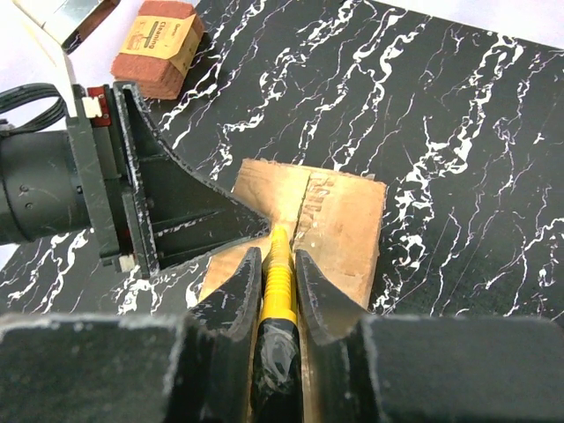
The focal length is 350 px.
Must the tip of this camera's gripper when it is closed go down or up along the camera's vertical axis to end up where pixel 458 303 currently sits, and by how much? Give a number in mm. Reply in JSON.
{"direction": "down", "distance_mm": 79}

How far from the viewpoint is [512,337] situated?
0.033 m

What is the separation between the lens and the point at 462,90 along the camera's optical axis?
0.457 m

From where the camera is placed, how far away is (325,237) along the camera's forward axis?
22.0cm

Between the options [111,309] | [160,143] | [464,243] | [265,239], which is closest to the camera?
[160,143]

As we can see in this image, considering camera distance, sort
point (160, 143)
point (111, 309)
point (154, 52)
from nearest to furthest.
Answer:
1. point (160, 143)
2. point (111, 309)
3. point (154, 52)

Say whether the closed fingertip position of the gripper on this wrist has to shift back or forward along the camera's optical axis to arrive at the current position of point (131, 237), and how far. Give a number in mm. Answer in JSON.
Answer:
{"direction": "forward", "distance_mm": 26}

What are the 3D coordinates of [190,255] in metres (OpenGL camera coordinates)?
(-0.056, -0.024, -0.204)

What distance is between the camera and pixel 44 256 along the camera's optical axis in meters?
0.543

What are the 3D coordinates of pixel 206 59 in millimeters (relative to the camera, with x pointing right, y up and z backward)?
(-134, 265, -583)

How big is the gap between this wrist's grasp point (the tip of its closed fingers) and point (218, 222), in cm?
7.4

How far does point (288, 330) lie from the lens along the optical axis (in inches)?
3.69

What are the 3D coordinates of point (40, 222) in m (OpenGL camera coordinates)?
(-0.125, -0.004, -0.174)

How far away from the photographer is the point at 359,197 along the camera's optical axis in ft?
0.728

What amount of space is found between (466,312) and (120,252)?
0.359m

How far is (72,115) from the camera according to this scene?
0.518 ft

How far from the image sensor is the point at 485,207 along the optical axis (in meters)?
0.406

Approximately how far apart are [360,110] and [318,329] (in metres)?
0.458

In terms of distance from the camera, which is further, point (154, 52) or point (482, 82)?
point (154, 52)

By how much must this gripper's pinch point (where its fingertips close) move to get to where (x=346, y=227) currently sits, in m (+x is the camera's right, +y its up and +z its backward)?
(0.040, 0.011, -0.069)

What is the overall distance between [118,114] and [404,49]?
17.92 inches

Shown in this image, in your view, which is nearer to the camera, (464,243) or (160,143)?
(160,143)

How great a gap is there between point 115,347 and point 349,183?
0.205 m

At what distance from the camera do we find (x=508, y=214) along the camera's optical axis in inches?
15.66

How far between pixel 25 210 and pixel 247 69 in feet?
1.503

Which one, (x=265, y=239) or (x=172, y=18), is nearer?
(x=265, y=239)

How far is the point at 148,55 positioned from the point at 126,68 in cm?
4.1
